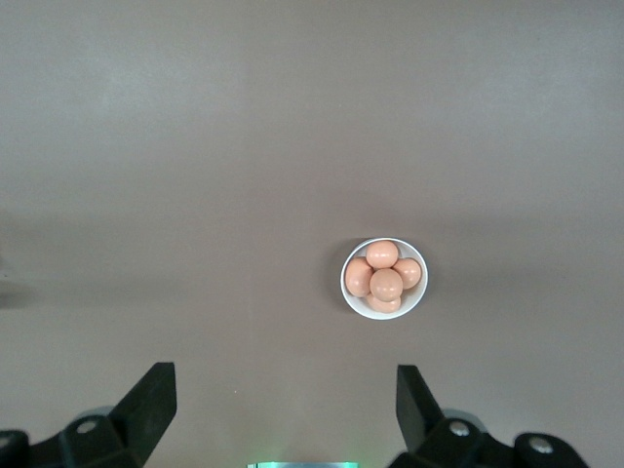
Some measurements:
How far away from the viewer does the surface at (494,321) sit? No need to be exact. 576 mm
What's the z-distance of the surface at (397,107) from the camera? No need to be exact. 499 mm
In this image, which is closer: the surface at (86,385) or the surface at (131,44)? the surface at (131,44)
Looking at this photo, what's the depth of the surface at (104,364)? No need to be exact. 595 mm
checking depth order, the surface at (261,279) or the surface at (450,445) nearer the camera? the surface at (450,445)
